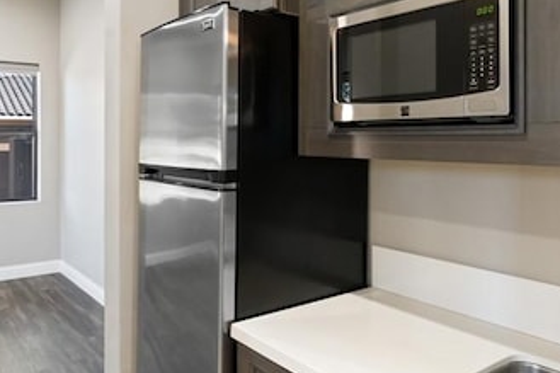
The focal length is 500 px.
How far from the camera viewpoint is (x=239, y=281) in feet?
4.95

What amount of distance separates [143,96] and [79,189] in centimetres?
306

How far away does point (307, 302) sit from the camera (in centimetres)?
169

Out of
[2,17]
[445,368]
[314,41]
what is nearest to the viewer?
[445,368]

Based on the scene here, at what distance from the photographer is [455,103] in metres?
1.18

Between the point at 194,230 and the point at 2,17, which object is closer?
the point at 194,230

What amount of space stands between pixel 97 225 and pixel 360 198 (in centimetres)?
300

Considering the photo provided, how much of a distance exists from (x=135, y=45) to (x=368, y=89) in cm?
101

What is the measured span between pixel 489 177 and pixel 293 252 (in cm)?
63

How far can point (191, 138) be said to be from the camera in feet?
5.17

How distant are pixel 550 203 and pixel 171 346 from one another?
48.8 inches

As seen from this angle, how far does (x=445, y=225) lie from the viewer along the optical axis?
167 cm

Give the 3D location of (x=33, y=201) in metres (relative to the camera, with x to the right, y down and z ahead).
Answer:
(-2.47, 0.15, 4.88)

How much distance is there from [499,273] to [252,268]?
0.72 metres

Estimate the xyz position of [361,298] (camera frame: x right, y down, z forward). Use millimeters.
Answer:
(269, 373, 1766)

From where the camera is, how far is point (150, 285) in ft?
5.97

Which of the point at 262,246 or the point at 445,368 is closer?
the point at 445,368

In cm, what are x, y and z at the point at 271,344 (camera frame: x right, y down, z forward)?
(-3, 41, 136)

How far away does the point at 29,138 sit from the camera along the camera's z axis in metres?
4.91

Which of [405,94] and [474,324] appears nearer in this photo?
[405,94]

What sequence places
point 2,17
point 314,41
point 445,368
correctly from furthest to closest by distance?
point 2,17 → point 314,41 → point 445,368

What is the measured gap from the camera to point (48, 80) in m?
4.82

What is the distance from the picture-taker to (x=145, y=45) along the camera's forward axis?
1.80 metres
